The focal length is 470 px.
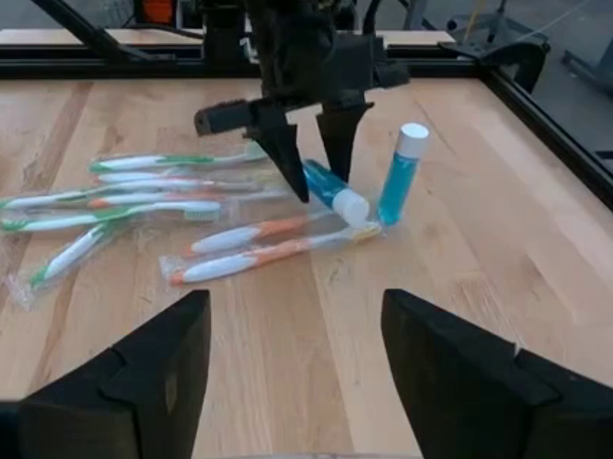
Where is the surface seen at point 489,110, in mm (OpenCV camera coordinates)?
(228, -151, 618)

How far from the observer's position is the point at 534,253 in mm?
423

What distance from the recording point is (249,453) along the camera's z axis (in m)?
0.264

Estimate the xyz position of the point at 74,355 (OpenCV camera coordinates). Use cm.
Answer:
(-15.4, 8.4, 29.4)

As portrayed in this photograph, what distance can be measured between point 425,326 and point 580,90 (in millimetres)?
3166

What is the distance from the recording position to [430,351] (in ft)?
0.279

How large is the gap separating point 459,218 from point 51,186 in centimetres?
38.4

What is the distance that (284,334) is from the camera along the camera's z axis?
0.328 meters

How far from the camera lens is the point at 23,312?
0.312m

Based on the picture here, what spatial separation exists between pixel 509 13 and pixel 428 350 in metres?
3.686

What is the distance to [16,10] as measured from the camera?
2.825 metres

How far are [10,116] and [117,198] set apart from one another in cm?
22.3

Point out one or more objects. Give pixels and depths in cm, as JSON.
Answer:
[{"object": "upright bottle", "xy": [405, 171], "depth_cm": 38.6}]

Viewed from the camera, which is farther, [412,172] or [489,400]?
[412,172]

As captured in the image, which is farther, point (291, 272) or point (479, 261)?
point (479, 261)

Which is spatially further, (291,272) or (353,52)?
(291,272)

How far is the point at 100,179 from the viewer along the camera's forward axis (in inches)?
16.95

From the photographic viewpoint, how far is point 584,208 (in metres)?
0.480
